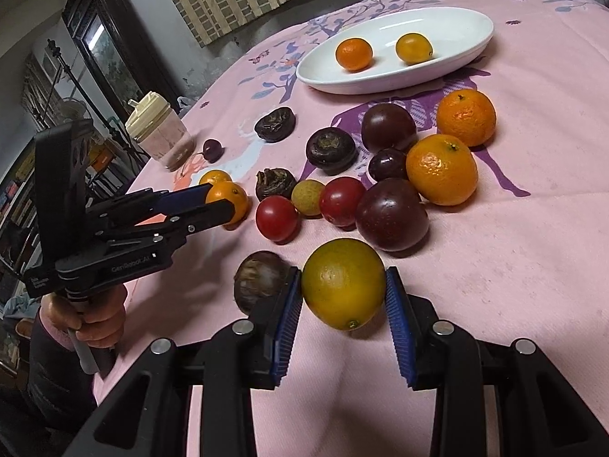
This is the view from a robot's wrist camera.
> State which way the white plate at (460, 34) must move sideways for it to be horizontally centred in the photo.
Left.
> Direction in the image for moving the red tomato at (341, 196) to the white plate at (460, 34)? Answer up or down.
Up.
> Is the smaller orange fruit at (353, 54) located up or down from the red tomato at (341, 196), as seen in the picture?
Up.
> Horizontally in the image, is the smaller orange fruit at (353, 54) on the left or the right of the white plate at (460, 34)?
Left.
> width of the yellow fruit at (343, 275) less than 25 mm?
No.
> Keeping the yellow fruit at (343, 275) where it is, which way must the white plate at (460, 34) be moved to reach it, right or left?
Left.
> Measured against the white plate at (460, 34), does the red tomato at (341, 196) sit left or right in the frame?
Left.
> to bring the red tomato at (341, 196) to the yellow fruit at (343, 275), closer to camera or farther from camera?
Closer.
